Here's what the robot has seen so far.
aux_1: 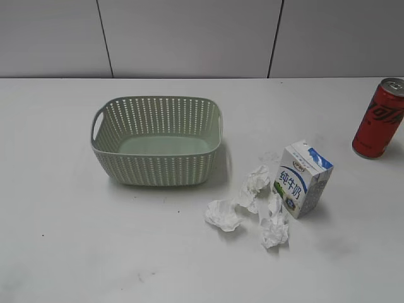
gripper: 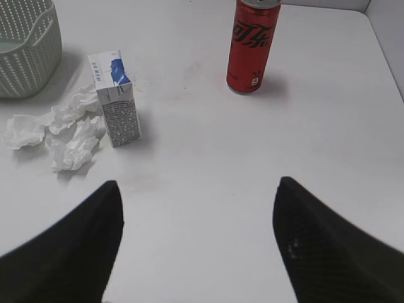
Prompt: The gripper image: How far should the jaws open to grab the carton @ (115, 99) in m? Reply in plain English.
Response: Around 0.036 m across.

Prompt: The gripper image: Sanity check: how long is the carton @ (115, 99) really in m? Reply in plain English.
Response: close to 0.115 m

